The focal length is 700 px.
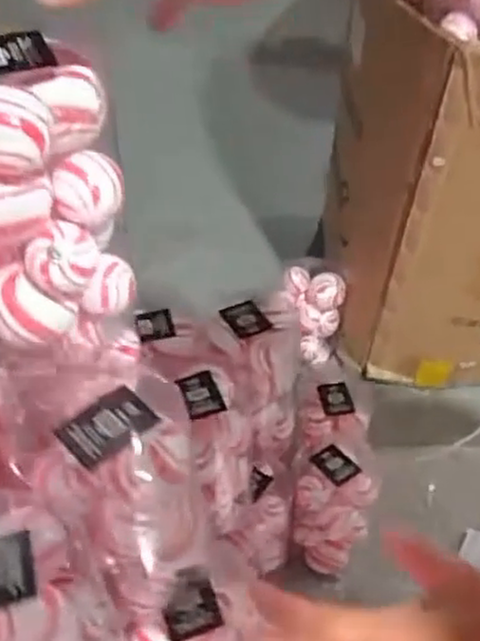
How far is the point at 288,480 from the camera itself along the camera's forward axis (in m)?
1.013

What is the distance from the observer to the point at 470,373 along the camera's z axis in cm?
132.3

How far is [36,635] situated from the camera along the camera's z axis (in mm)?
436

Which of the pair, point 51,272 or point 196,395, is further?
point 196,395

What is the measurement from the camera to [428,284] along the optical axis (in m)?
1.189

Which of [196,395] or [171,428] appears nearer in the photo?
[171,428]

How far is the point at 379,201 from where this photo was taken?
1.152 m

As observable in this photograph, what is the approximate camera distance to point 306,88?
7.353 feet

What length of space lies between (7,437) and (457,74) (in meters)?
0.699

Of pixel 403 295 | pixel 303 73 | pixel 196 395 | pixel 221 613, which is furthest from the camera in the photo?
pixel 303 73

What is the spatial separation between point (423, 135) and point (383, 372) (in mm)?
507

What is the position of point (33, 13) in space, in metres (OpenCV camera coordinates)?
(-0.740, -1.097, 2.681)

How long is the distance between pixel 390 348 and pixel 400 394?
0.401 feet

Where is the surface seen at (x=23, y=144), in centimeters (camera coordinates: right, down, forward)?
(-12.2, -9.8, 41.4)

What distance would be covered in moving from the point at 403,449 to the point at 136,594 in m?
0.779

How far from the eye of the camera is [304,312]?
52.55 inches

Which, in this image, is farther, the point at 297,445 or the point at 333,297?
the point at 333,297

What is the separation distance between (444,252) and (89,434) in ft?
2.579

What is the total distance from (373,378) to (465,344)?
194 millimetres

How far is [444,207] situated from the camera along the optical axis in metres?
1.062

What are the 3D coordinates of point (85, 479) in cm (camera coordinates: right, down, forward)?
(-10.6, 11.0, 48.4)

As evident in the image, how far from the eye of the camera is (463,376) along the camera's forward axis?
133.4 centimetres

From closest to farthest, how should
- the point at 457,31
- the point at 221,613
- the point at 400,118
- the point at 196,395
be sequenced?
the point at 221,613, the point at 196,395, the point at 457,31, the point at 400,118
